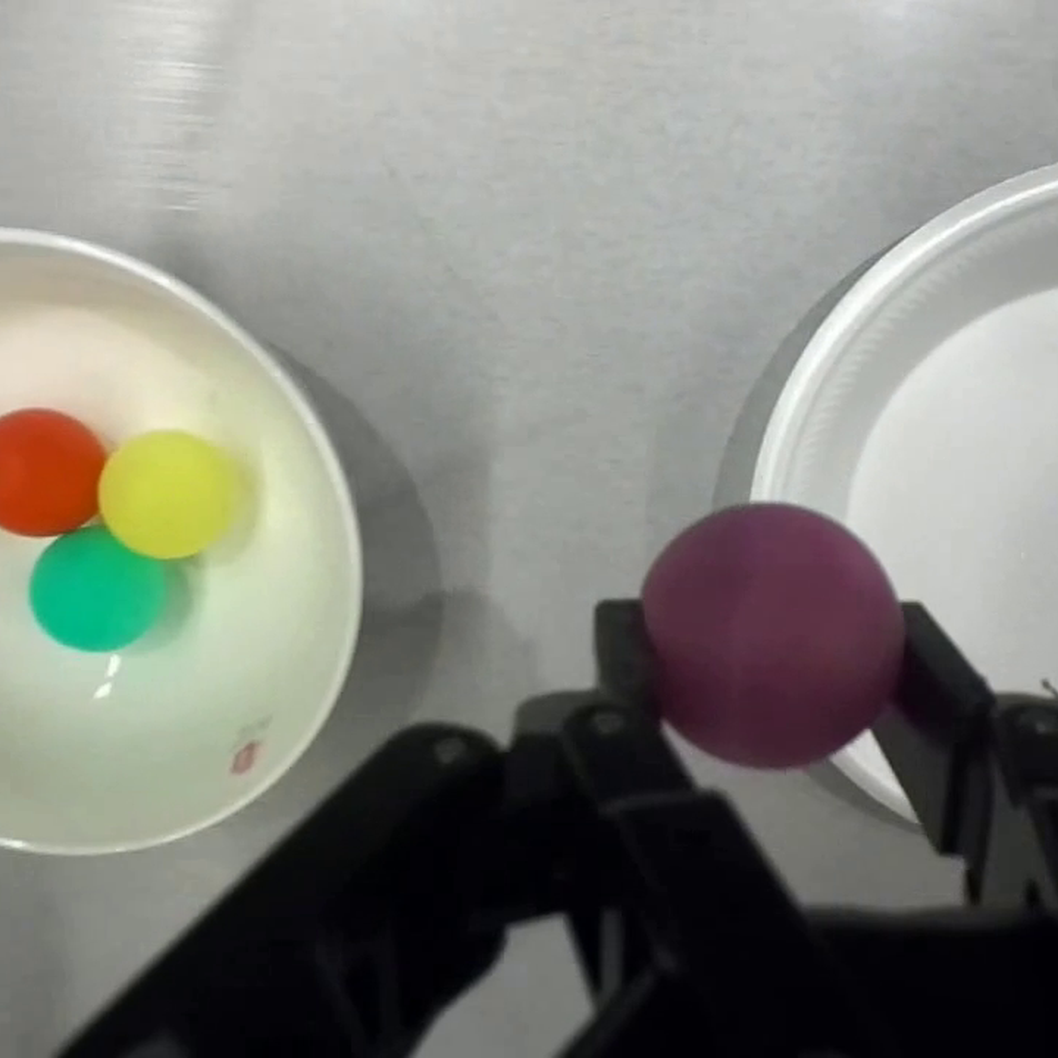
Prompt: From the camera's view, which of left or right makes the statement 'the green ball seen at (x=99, y=589) lies to the ___ of the purple ball seen at (x=772, y=635)' untrue?
Response: right

Prompt: If the arm must approach the purple ball seen at (x=772, y=635) from the side without crossing over the yellow ball seen at (x=171, y=494) in the image, should it come from the left or right?
Response: right

Prompt: Suppose the red ball seen at (x=37, y=472) were placed in the purple ball seen at (x=772, y=635)'s spot. Would it appear larger in the camera image than it does now?
Response: yes

Prompt: Of the two sideways gaps around the green ball seen at (x=99, y=589), is the gap to the left border the larger one?
Response: no

